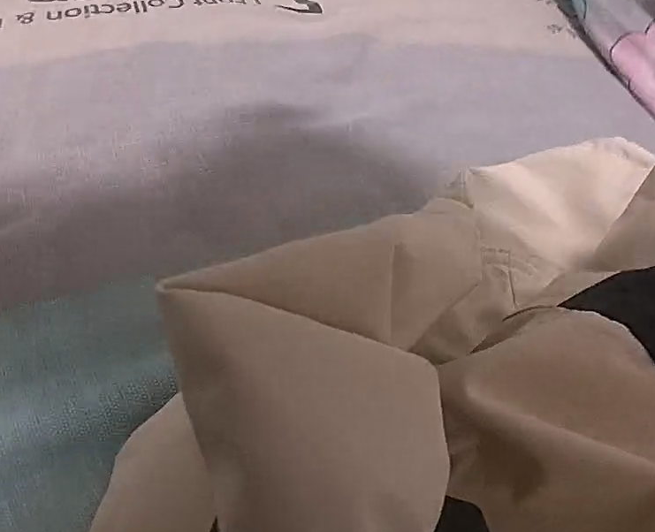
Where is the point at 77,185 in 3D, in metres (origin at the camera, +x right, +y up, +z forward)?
(-0.093, 0.032, 0.188)

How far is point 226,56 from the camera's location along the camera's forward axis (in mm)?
277

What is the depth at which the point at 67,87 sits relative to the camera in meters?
0.223

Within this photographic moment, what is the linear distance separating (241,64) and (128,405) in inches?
7.81

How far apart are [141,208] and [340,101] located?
0.135m

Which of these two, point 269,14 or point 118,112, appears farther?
point 269,14

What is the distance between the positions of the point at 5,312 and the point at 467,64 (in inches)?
13.56

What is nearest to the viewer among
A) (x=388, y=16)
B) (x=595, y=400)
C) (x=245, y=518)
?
(x=245, y=518)

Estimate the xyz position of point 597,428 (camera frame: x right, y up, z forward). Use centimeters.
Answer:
(6.2, -3.6, 11.0)

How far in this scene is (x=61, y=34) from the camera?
0.250 m

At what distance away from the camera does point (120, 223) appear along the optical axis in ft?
0.605

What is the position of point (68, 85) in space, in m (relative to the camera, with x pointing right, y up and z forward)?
(-0.120, 0.086, 0.224)

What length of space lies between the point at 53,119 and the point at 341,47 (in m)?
0.189

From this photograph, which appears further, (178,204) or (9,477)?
(178,204)

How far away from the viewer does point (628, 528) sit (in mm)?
96

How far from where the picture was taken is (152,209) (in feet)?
0.635

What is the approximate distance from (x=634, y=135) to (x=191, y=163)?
1.277ft

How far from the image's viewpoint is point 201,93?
0.249 m

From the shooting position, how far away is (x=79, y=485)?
0.408 feet

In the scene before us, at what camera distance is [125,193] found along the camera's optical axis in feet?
0.636

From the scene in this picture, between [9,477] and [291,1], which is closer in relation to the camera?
[9,477]

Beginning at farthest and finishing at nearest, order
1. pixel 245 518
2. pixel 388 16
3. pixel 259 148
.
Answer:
pixel 388 16, pixel 259 148, pixel 245 518

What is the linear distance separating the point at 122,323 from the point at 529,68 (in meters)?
0.396
